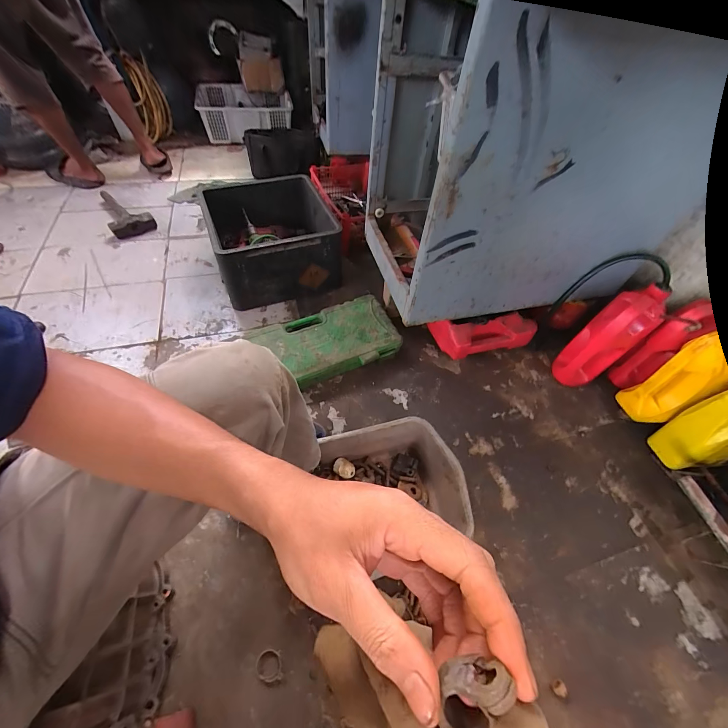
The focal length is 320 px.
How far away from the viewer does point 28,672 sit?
26.5 cm

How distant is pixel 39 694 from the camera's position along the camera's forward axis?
0.272 m

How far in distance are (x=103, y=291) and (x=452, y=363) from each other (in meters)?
1.088

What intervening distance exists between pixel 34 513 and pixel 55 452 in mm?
81

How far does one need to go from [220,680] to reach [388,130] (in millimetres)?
1163

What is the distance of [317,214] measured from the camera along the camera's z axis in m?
0.974

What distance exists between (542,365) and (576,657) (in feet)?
2.202

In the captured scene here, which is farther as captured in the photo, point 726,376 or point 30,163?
point 30,163

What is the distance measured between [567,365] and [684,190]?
42.7 centimetres

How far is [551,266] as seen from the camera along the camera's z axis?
709 millimetres

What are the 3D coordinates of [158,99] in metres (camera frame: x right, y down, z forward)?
(-0.858, -1.102, 1.319)

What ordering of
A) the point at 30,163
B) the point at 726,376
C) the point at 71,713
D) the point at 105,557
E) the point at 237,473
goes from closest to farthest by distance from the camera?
the point at 237,473, the point at 105,557, the point at 71,713, the point at 726,376, the point at 30,163

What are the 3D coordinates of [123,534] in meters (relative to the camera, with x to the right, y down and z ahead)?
(-0.215, 0.153, 0.283)

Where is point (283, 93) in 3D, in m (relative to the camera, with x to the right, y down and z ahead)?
(-0.353, -1.187, 1.387)

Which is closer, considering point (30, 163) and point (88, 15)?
point (88, 15)

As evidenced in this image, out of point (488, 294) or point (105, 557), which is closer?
point (105, 557)

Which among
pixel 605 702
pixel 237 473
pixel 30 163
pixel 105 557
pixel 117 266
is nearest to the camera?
pixel 237 473

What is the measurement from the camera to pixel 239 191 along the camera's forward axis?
3.473 ft

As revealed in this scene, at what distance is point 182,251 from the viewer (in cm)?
110.0

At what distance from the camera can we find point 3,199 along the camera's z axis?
3.711 ft

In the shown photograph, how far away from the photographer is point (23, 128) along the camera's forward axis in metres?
1.167

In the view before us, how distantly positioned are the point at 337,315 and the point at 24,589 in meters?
0.768

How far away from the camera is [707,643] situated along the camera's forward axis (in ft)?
1.924
